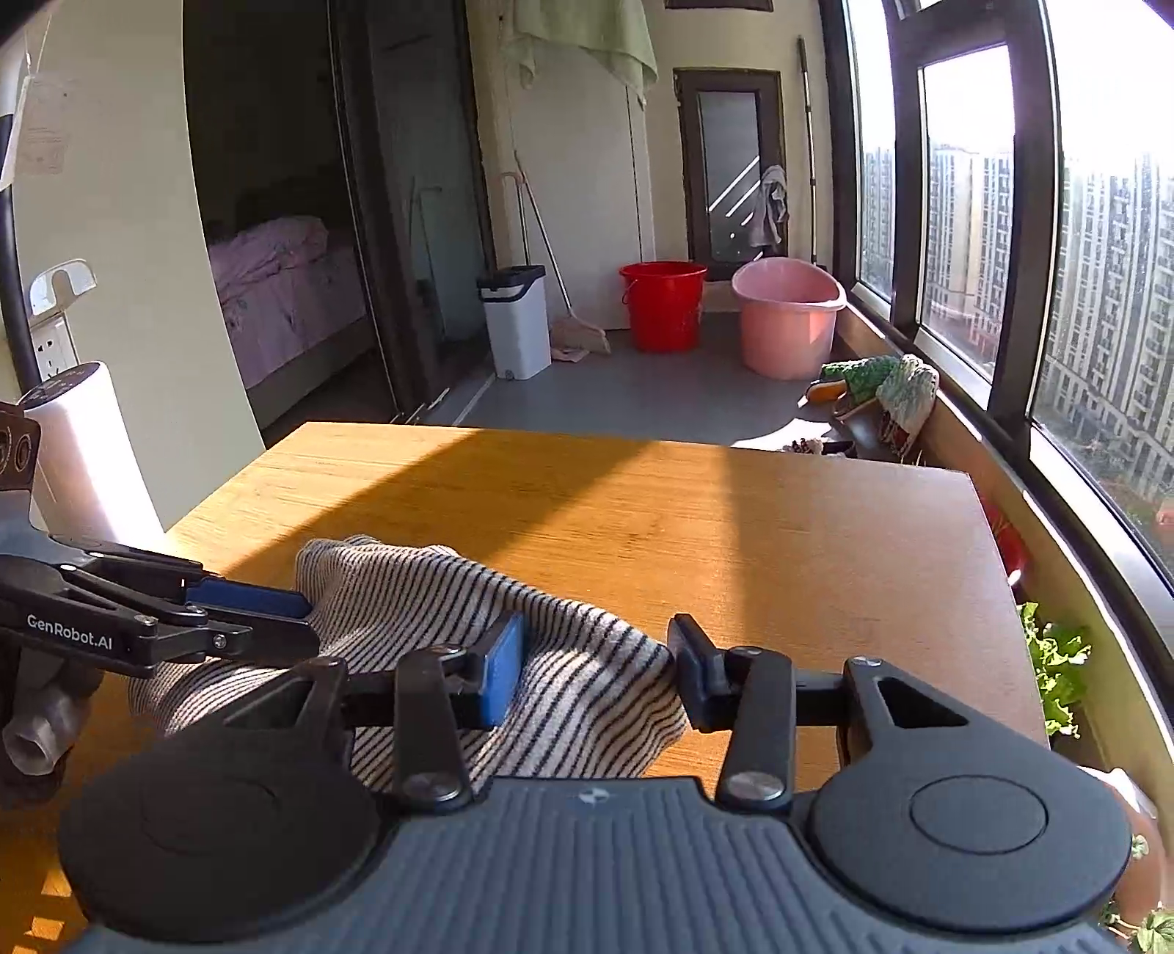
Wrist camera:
Q1. How wide does the red bucket measure (m)? No need to be exact.
A1. 0.3 metres.

Q2. How far is the pink tub from me, looking through this camera (m)? No need to be exact.
A2. 1.7 metres.

